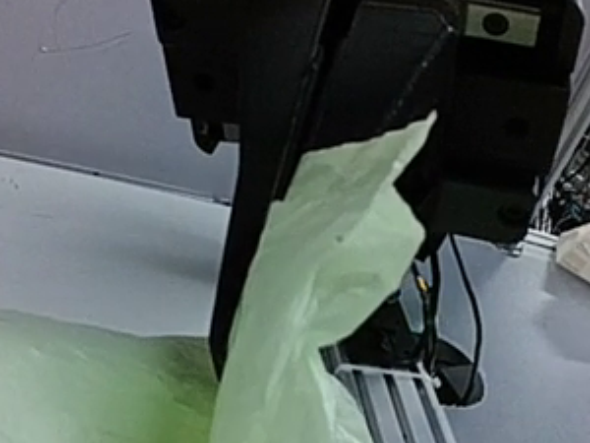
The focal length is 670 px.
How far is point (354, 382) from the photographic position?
545 mm

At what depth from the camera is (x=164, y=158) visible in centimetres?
73.4

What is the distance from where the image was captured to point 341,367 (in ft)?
1.820

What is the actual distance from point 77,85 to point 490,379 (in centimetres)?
51.3

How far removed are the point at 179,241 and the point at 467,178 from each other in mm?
507

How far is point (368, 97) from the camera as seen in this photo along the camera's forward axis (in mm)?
122

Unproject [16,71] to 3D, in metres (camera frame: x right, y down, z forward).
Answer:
(-0.290, -0.161, 0.653)

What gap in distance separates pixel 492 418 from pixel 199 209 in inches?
14.33

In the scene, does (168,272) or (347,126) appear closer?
(347,126)

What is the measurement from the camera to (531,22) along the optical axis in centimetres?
14.3

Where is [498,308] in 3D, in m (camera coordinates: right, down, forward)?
(0.230, 0.096, 0.730)

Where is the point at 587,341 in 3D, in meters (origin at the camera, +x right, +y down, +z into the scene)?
(0.347, 0.138, 0.736)

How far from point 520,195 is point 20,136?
64.1cm

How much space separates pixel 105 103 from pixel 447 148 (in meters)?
0.588

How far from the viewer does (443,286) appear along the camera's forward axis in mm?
721

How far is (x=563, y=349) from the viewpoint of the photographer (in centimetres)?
70.2

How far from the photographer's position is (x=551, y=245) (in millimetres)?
922

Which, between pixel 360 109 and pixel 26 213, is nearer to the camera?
pixel 360 109

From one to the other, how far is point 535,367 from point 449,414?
0.523ft

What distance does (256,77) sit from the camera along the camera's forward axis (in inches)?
5.04
